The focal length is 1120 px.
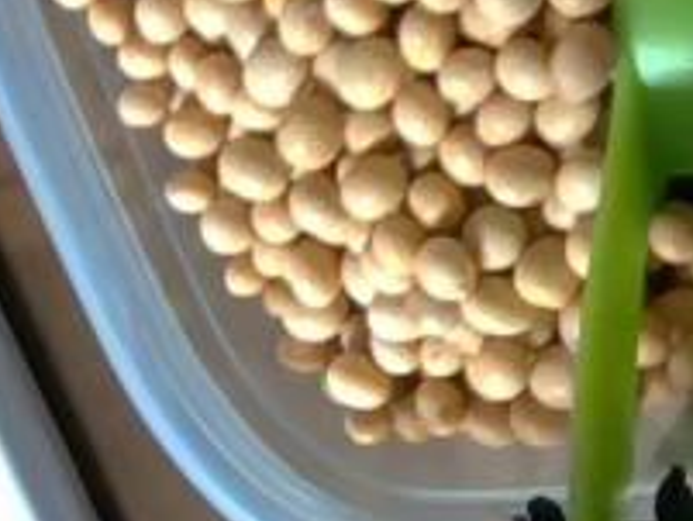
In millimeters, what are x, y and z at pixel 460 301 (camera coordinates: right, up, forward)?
(13, -5, 126)

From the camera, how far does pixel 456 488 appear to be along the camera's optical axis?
129 mm

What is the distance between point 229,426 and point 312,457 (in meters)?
0.01

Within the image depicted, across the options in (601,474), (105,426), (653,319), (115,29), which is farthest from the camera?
(105,426)

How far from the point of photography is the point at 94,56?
0.14m

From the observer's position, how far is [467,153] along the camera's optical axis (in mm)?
121

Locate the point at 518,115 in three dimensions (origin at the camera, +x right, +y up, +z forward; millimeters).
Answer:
(18, 15, 116)

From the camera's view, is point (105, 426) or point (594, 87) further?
point (105, 426)

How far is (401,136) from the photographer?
0.13 m

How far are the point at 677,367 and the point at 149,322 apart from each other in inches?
2.57

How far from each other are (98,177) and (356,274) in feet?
0.11

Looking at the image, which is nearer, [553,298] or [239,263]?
[553,298]

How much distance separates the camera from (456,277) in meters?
0.12

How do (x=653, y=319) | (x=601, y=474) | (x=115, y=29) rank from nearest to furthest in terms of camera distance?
(x=601, y=474) < (x=653, y=319) < (x=115, y=29)

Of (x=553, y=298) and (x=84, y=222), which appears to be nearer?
(x=553, y=298)

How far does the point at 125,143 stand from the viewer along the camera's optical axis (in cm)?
14.5

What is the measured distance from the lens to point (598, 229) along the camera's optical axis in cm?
10.6

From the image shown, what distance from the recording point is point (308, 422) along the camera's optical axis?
0.470 ft

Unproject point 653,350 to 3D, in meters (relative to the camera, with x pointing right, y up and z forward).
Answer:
(0.033, -0.010, 0.116)

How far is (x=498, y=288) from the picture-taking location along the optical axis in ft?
0.40

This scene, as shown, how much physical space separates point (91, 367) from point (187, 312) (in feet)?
0.53

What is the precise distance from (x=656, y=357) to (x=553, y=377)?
0.01m

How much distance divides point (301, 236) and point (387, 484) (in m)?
0.03
